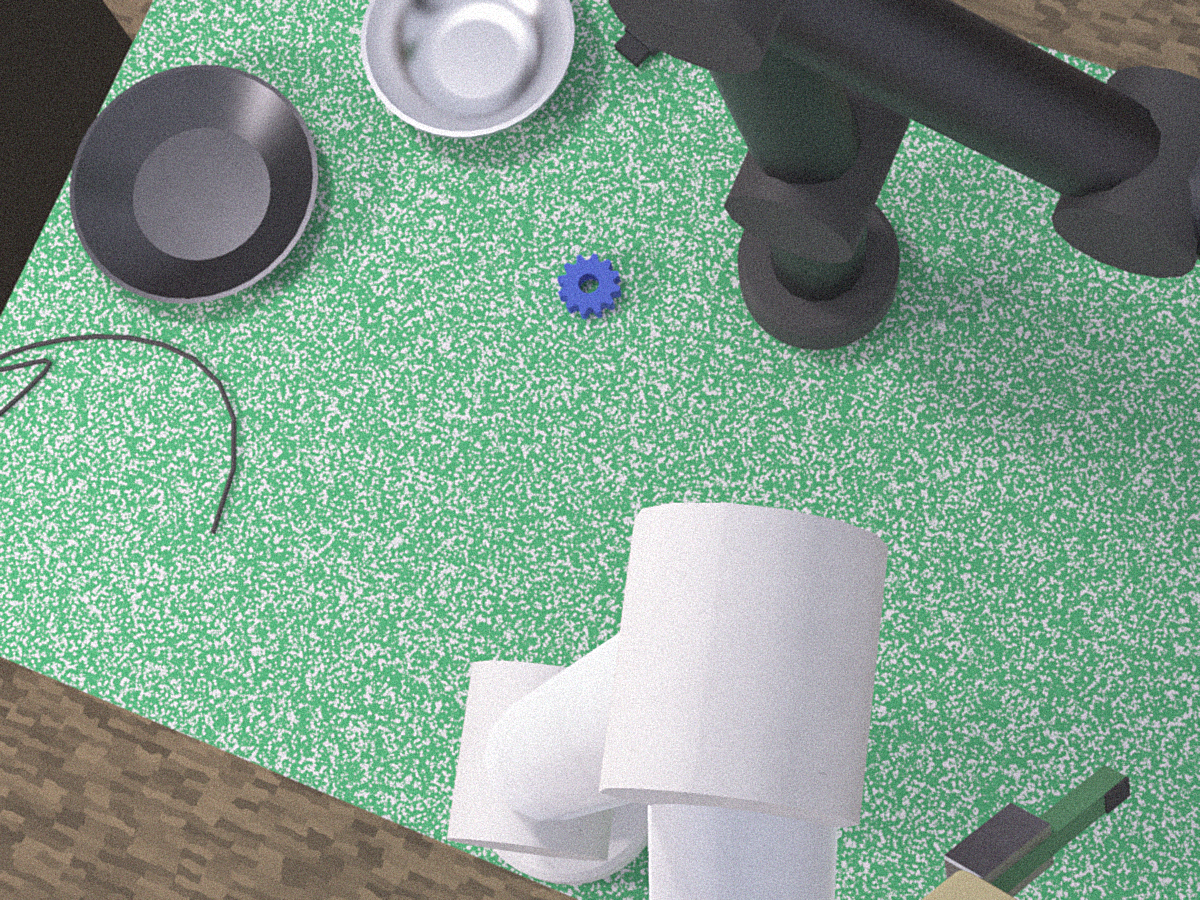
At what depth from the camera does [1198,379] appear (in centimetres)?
125.3

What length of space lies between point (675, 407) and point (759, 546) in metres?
0.626

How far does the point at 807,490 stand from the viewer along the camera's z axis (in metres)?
1.260

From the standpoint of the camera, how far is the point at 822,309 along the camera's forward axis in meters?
1.249

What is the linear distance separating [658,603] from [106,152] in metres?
0.777

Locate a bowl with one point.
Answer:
[466,61]

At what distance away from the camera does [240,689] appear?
4.151ft

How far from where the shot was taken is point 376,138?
4.393 feet

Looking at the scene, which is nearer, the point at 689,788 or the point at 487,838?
the point at 689,788

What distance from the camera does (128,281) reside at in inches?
51.57

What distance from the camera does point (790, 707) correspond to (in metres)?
0.647

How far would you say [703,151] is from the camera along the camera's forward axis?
1.316 m

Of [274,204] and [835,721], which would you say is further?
[274,204]

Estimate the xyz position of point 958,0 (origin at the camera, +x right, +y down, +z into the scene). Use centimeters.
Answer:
(37.7, -47.3, 233.5)

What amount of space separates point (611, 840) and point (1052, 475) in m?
0.321

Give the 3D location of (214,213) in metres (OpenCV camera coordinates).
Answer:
(-0.231, -0.142, 1.333)

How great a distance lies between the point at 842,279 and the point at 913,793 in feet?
0.933

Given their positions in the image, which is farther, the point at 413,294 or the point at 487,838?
the point at 413,294
